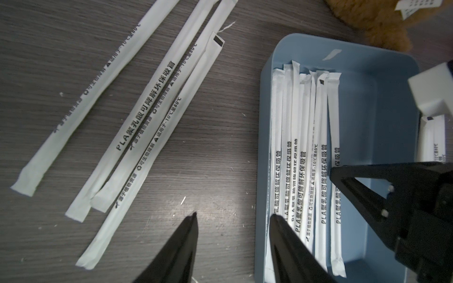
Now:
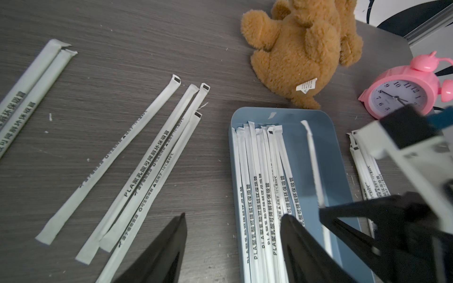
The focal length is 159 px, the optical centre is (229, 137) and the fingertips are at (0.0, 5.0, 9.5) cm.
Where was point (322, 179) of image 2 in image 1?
[376, 154]
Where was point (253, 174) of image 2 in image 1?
[288, 138]
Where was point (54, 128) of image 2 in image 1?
[1, 38]
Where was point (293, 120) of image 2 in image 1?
[360, 68]
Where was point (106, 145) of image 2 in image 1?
[83, 75]
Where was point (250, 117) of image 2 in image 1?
[299, 53]
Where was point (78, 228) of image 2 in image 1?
[63, 180]
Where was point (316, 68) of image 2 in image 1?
out of view
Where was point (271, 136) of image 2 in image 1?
[321, 88]
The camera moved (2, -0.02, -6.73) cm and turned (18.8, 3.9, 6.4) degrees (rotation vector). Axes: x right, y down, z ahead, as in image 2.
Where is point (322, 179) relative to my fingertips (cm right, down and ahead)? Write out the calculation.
Match in image 1: (376, 154)
Lens distortion: small
With the camera's turn undone = (376, 154) rotated by (-18.8, -3.9, -6.4) degrees = (371, 191)
Shift in x = 371 - 322 = 49 px
Pixels from centre = 371 - 229 = 142 px
Depth = (focal length · move right - pixels from centre · move ahead) / shift = (159 · 2 - 142 · (-6.73)) / 49 = (318 - (-955.66)) / 49 = 1273.66 / 49 = 26.0 cm
Right of the camera ≈ 15.1 cm
Down from the camera ≈ 6.5 cm
Offset = (right, down, depth) - fingertips = (15.1, 6.5, 26.0) - (0.0, 5.0, 9.5) = (15.1, 1.5, 16.5) cm
Would the fingertips close on that exact spot? no
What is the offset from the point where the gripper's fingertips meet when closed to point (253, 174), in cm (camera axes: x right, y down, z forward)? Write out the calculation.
Match in image 1: (288, 138)
Lens distortion: small
With the camera's turn undone = (288, 138) rotated by (-18.8, -3.9, -6.4) degrees = (281, 185)
Shift in x = 281 - 253 = 28 px
Pixels from centre = 281 - 229 = 52 px
Depth = (focal length · move right - pixels from centre · move ahead) / shift = (159 · 2 - 52 · (-6.73)) / 28 = (318 - (-349.96)) / 28 = 667.96 / 28 = 23.9 cm
Right of the camera ≈ 3.6 cm
Down from the camera ≈ 5.3 cm
Offset = (right, down, depth) - fingertips = (3.6, 5.3, 23.9) - (0.0, 5.0, 9.5) = (3.6, 0.3, 14.4) cm
Would the fingertips close on that exact spot? no
